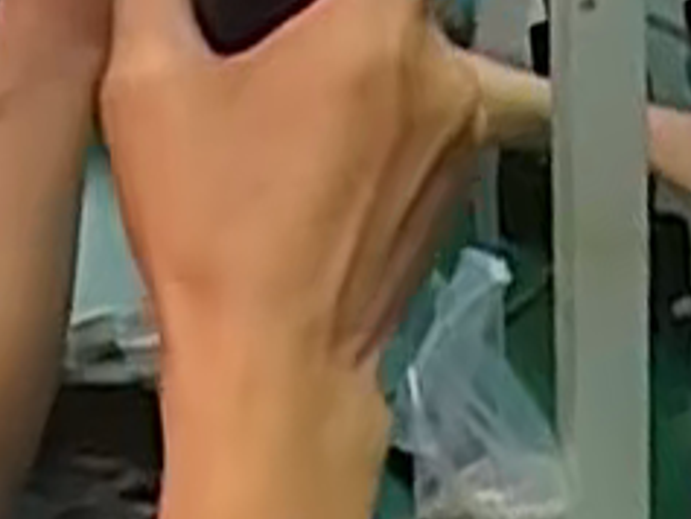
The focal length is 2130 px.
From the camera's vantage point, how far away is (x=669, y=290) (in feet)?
4.872

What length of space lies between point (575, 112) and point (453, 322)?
123mm

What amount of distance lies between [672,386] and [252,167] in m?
1.018

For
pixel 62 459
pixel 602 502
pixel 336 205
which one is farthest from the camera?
pixel 62 459

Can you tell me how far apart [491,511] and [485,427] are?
0.177 feet

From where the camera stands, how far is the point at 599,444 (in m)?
1.062

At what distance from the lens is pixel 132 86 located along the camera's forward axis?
19.14 inches

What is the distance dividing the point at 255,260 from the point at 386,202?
0.033 meters

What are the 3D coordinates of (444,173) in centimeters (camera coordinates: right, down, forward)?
(2.3, -2.0, 49.1)

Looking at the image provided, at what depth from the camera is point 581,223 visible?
1053 mm

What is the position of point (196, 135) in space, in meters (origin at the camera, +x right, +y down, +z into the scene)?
(-0.032, -0.027, 0.475)

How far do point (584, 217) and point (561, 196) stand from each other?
0.017 m

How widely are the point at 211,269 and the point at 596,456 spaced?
0.623 m

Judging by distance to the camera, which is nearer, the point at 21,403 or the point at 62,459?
the point at 21,403

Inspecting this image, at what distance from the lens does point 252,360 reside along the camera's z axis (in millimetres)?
469

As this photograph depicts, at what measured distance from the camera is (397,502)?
1.099 metres

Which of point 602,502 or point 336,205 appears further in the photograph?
point 602,502

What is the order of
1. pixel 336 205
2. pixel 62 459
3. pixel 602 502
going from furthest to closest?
1. pixel 62 459
2. pixel 602 502
3. pixel 336 205

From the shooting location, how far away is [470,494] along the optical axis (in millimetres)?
1062

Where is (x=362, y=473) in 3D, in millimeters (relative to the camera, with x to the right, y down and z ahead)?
(4, 46, 462)

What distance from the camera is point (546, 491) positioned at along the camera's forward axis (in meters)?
1.051

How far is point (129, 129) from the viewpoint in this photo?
484 millimetres
